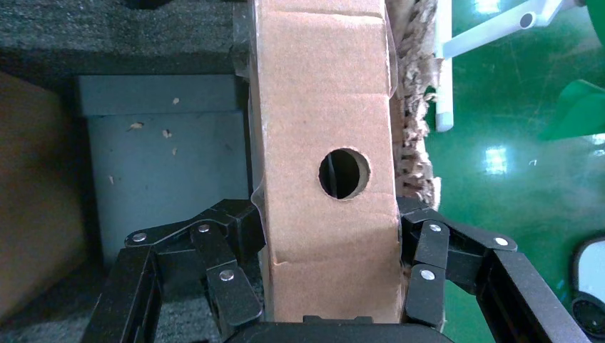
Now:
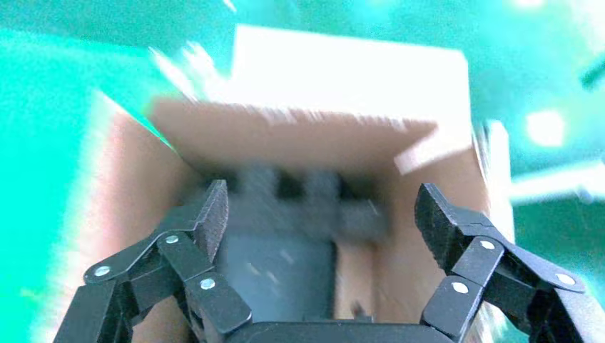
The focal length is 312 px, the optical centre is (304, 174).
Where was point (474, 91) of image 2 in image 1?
out of view
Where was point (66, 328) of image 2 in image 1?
on the gripper
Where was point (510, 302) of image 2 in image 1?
on the gripper
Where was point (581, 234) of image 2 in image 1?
[485, 53]
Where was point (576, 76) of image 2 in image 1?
out of view
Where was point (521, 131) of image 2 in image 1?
out of view
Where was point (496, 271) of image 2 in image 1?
on the gripper
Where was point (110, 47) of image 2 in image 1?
out of view
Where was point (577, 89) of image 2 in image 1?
out of view
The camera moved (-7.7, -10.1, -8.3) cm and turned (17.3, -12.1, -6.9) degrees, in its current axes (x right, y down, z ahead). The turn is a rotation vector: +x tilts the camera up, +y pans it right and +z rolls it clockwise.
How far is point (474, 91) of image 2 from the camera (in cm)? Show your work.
Match in image 1: out of view, so can't triangulate
Estimated depth ≈ 51.5 cm
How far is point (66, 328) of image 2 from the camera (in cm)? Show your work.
Match in image 1: it moves with the camera, so can't triangulate
Estimated depth ≈ 7.2 cm
